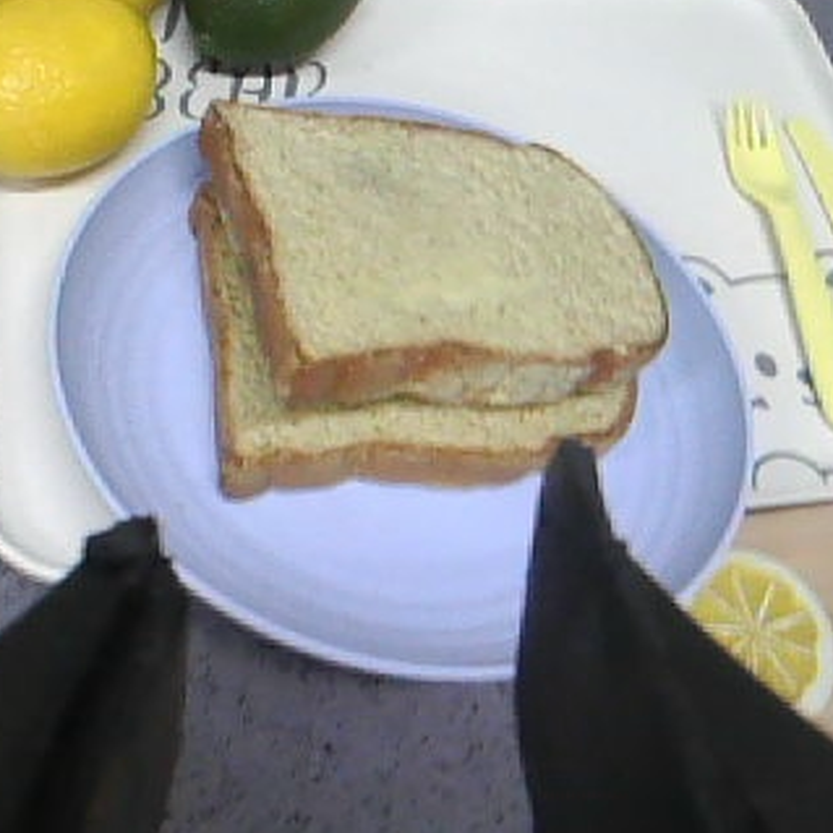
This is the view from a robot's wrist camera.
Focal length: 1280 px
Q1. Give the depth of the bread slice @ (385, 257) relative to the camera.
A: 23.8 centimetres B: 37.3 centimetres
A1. B

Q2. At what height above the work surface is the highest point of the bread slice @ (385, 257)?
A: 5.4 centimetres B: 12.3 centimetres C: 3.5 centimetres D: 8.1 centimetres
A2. D

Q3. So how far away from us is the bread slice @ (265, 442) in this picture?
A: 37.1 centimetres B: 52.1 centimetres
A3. A

